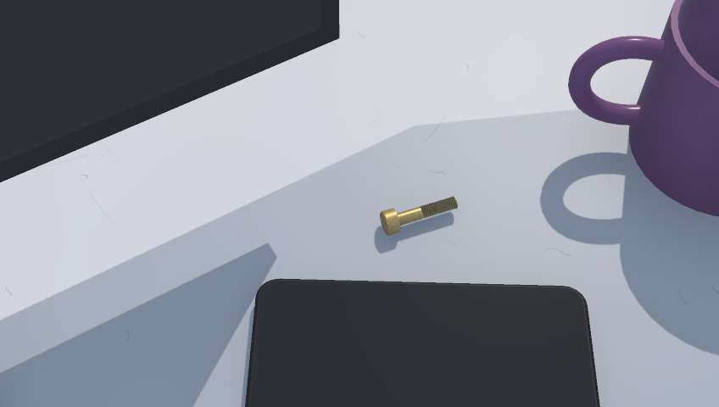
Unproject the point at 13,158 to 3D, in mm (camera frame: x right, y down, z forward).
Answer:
(-128, -17, 362)

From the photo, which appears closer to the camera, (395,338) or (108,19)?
(108,19)

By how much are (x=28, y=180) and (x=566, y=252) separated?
25.1 centimetres

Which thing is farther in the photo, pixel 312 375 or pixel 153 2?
pixel 312 375

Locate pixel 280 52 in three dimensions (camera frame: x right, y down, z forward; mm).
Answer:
(-32, -62, 398)

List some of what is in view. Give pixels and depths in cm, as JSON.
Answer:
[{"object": "mug", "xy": [667, 103], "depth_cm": 42.5}]

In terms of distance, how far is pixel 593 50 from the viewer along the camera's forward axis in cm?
42.6

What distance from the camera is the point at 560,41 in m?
0.512

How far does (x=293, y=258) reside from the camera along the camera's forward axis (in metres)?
0.435

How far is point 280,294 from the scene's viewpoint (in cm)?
41.4

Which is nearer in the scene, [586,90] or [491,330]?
[491,330]

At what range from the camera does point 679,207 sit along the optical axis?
0.452 meters

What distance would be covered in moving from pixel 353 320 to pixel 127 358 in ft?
0.313

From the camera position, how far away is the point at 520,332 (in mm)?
405

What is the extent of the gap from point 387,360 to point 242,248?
3.44 inches

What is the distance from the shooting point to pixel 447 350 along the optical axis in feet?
1.313

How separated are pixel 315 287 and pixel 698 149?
0.577 ft

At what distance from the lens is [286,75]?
0.497 meters
